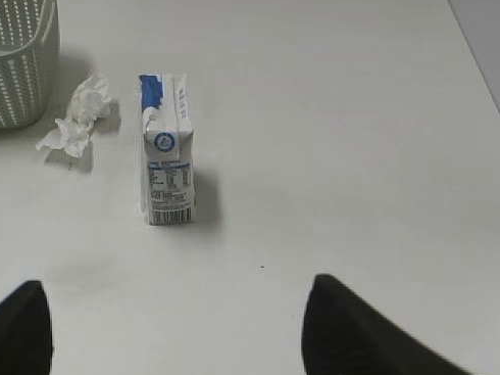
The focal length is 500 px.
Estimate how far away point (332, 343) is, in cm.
10.2
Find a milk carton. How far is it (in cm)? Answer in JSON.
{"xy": [165, 125], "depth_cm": 30.6}
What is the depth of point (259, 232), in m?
0.38
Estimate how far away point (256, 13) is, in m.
0.60
